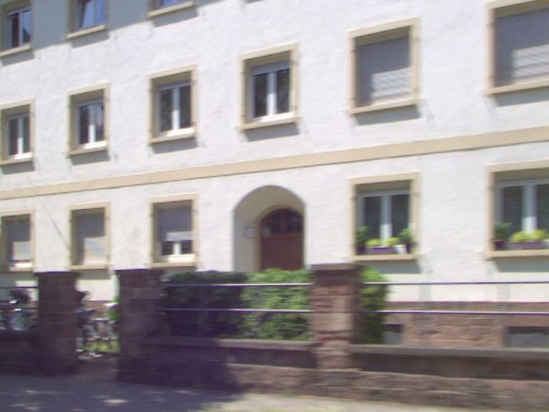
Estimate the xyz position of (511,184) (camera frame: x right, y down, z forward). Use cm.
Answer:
(442, -35, 1393)

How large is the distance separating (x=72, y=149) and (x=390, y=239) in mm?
9017

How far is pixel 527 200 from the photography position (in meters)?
13.7

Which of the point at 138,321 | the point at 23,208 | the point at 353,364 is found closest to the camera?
the point at 353,364

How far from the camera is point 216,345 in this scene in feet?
30.7

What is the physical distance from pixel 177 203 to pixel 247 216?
1.91 meters

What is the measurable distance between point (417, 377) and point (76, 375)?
5146mm

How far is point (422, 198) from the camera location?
14481 mm

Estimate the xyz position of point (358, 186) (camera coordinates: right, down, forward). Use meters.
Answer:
(1.73, -0.37, 15.21)

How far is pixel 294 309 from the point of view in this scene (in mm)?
9504

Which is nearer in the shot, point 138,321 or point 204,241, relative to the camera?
point 138,321

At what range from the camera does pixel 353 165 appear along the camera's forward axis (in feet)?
49.8

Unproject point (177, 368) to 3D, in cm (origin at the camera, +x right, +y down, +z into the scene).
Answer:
(-135, 216, 955)

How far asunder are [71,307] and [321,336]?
173 inches

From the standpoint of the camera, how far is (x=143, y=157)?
1777 centimetres

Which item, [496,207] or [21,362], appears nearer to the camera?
[21,362]

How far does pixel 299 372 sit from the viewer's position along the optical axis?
8.73 metres

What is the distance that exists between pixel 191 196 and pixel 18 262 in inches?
249

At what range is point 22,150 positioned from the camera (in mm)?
20069

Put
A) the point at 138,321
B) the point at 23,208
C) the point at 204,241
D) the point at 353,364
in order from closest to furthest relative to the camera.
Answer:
1. the point at 353,364
2. the point at 138,321
3. the point at 204,241
4. the point at 23,208

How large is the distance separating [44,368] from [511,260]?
8653 millimetres

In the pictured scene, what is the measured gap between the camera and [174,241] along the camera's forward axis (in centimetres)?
1737

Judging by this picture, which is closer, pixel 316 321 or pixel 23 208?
pixel 316 321
